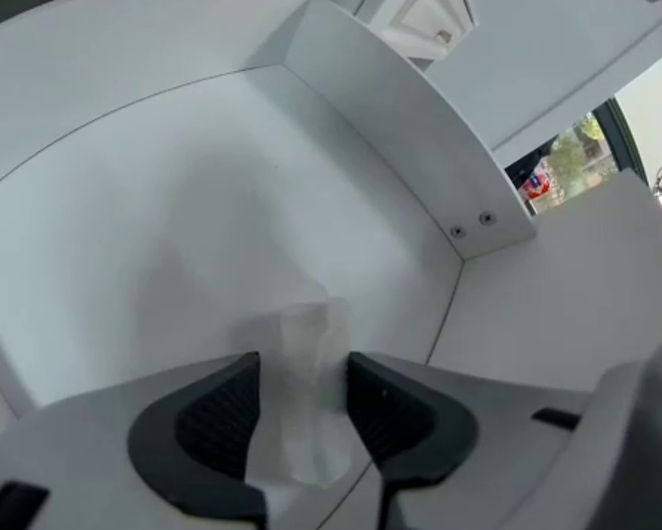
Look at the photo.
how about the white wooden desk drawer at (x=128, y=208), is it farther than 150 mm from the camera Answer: No
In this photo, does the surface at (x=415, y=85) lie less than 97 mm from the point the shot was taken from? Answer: No
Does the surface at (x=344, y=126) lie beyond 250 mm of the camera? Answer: No
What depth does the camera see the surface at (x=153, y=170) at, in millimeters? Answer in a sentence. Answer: From where the picture was taken, the surface at (x=153, y=170) is about 93 mm away.
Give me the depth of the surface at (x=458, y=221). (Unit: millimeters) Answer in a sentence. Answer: The surface at (x=458, y=221) appears at a camera distance of 198 mm.
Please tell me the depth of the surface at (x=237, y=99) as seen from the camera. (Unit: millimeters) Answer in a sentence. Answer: The depth of the surface at (x=237, y=99) is 129 mm.
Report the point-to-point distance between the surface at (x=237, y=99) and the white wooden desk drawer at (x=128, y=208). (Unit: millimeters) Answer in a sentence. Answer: The white wooden desk drawer at (x=128, y=208) lies at a distance from the surface at (x=237, y=99) of about 111 mm.
